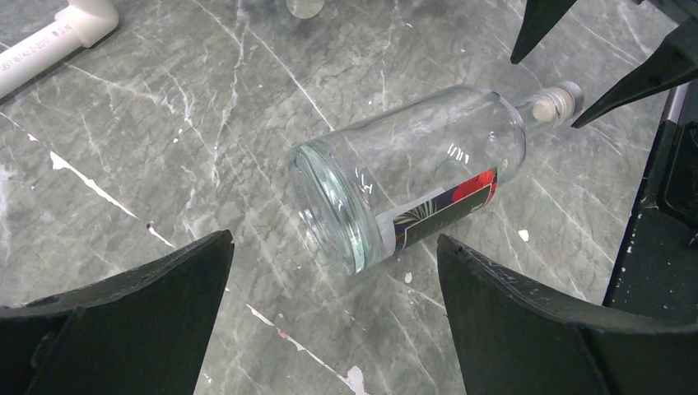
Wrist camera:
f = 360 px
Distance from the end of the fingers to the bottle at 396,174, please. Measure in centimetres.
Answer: Roughly 7.7 cm.
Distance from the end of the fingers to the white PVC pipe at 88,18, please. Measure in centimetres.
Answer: Roughly 35.1 cm.
